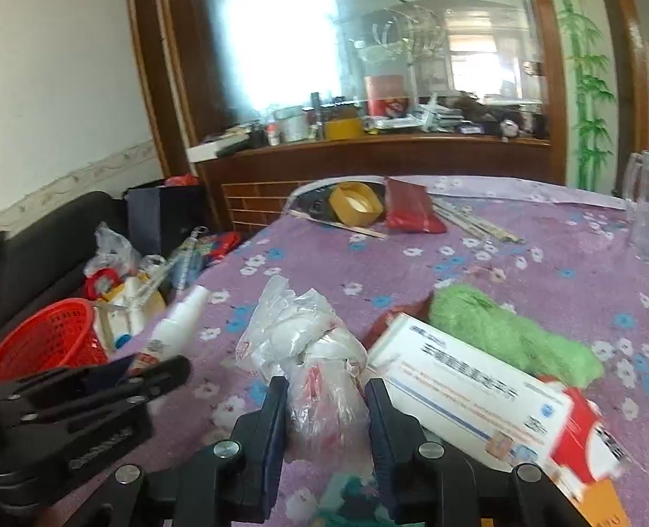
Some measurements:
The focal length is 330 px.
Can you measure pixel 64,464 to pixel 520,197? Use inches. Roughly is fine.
around 26 inches
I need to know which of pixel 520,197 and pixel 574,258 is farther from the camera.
pixel 520,197
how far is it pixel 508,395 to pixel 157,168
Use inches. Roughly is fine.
around 70 inches
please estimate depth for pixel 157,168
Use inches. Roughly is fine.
around 60 inches
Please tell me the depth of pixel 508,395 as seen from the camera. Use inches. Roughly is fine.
around 5 inches
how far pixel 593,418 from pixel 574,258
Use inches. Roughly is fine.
around 11 inches
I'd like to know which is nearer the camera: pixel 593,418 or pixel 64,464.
pixel 64,464
